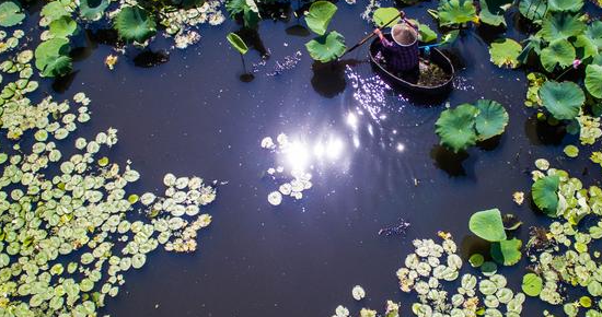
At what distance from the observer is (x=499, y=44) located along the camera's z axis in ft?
20.0

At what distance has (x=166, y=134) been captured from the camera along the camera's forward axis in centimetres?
571

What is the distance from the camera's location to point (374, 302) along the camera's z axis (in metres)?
4.88

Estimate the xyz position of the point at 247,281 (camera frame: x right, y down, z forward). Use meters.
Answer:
(-0.42, 0.98, 5.00)

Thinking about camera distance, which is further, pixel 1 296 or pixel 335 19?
pixel 335 19

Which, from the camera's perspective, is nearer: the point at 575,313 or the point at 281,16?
the point at 575,313

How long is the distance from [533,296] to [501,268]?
31 centimetres

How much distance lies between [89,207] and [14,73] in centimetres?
178

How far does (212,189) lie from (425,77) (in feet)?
7.41

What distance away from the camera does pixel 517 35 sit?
6240 mm

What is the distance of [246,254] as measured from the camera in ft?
16.8

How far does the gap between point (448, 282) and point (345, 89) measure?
2.06m

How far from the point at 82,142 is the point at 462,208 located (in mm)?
3405

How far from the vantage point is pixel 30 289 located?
16.3 feet

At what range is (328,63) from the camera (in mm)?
6077

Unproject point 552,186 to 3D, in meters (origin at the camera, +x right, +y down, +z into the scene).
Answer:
(2.06, 0.23, 5.06)

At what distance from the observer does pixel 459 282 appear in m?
4.92

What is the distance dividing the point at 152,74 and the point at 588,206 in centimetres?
417

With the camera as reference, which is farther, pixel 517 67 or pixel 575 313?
pixel 517 67

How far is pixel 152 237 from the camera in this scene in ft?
17.0

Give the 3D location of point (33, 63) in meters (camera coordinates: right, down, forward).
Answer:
(-2.64, -0.94, 6.13)
